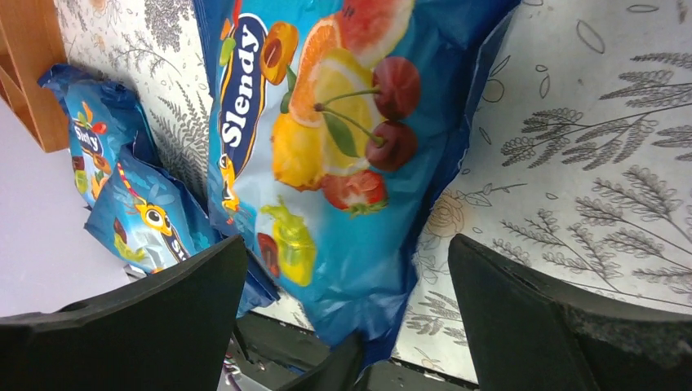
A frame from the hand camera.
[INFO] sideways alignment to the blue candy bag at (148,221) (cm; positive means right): -19
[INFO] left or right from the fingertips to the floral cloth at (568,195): right
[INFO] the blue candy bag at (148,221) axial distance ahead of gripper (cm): 12
